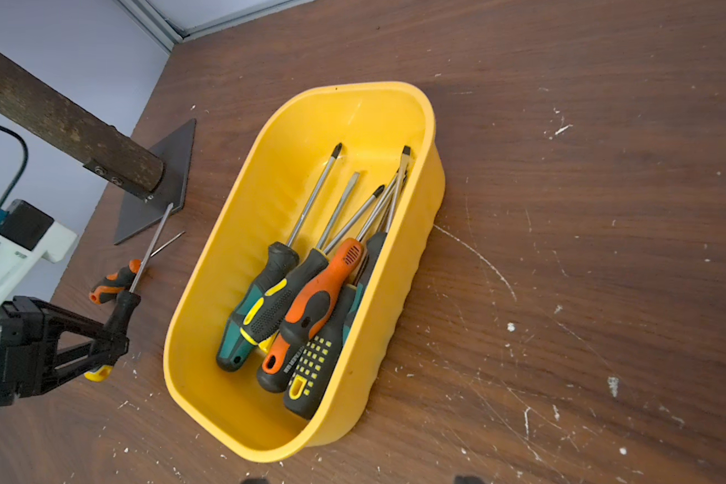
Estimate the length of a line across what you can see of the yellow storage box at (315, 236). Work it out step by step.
Actual size ≈ 25.2 cm
Edges: (234, 452), (374, 83)
Size in pixels = sqrt((374 - 234)^2 + (452 - 83)^2) = 395 px
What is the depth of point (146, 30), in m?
0.670
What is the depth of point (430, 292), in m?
0.267
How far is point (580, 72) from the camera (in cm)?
27.0
